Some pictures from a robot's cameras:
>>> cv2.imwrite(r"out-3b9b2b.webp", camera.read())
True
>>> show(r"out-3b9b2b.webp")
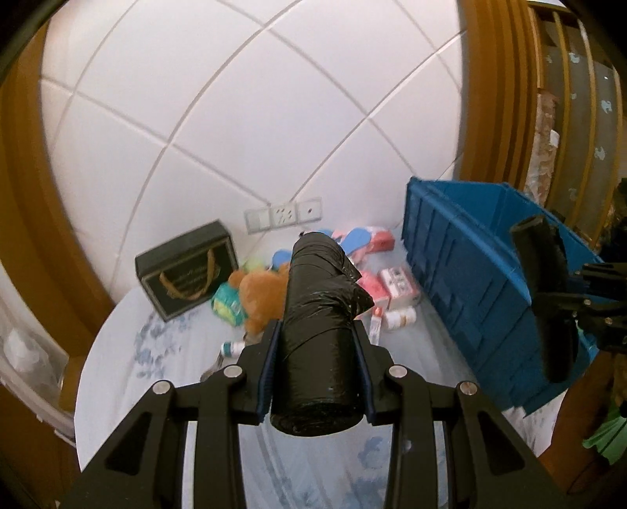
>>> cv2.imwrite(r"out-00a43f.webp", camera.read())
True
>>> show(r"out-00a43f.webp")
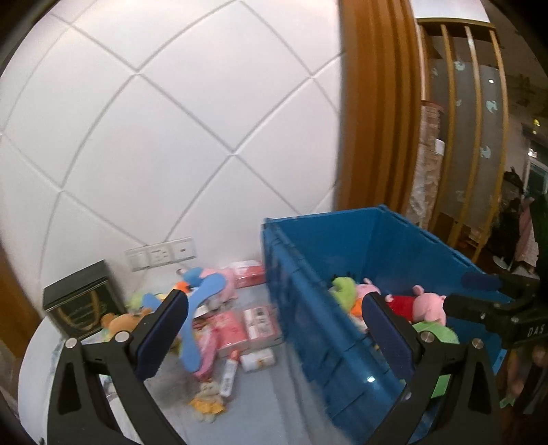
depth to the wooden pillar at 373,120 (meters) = 0.699
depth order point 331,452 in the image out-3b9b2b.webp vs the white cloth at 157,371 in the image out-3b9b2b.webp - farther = white cloth at 157,371 in the image out-3b9b2b.webp
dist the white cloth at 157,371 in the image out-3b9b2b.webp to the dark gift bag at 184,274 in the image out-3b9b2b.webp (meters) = 0.273
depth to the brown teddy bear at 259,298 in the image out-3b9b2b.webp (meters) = 0.495
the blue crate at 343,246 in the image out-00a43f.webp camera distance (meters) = 0.650
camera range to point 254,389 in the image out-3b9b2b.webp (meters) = 0.071
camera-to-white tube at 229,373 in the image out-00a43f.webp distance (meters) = 0.410
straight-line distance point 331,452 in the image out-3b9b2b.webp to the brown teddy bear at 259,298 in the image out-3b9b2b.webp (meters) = 0.349
